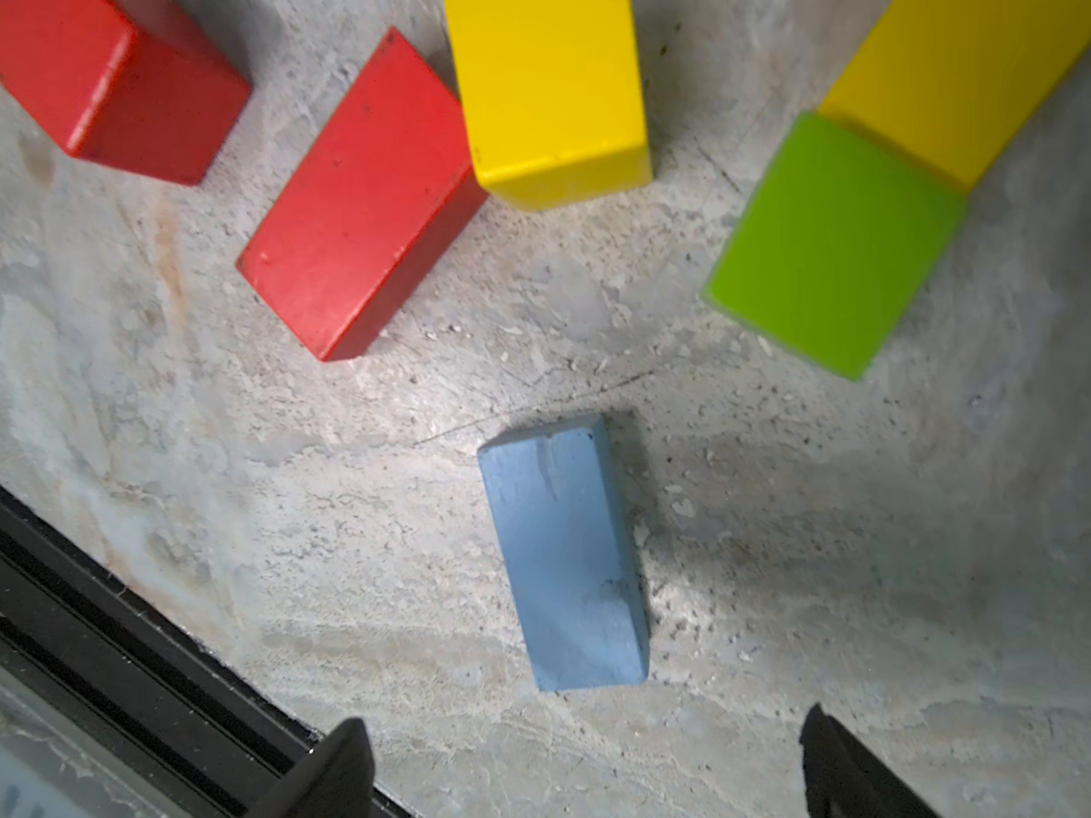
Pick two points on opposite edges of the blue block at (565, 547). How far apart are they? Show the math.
Real size ~ 6.2 cm
Edge pixels: (538, 428), (598, 686)
Apparent size = sqrt((598 - 538)**2 + (686 - 428)**2) = 265 px
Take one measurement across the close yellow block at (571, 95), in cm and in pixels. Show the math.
Real size ~ 3.0 cm
Edge pixels: (463, 108), (640, 87)
Apparent size = sqrt((640 - 463)**2 + (108 - 87)**2) = 178 px
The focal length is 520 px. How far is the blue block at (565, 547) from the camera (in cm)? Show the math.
Distance from the camera = focal length * real size / apparent size = 520 * 6.2 / 265 = 12.2 cm
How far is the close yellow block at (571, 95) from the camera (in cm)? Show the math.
Distance from the camera = focal length * real size / apparent size = 520 * 3.0 / 178 = 8.8 cm
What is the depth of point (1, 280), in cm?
14.6
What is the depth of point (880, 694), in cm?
13.2
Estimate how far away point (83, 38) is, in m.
0.099
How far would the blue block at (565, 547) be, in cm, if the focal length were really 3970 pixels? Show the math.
Distance from the camera = focal length * real size / apparent size = 3970 * 6.2 / 265 = 92.9 cm
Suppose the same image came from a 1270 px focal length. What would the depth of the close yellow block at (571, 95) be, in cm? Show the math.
Distance from the camera = focal length * real size / apparent size = 1270 * 3.0 / 178 = 21.4 cm
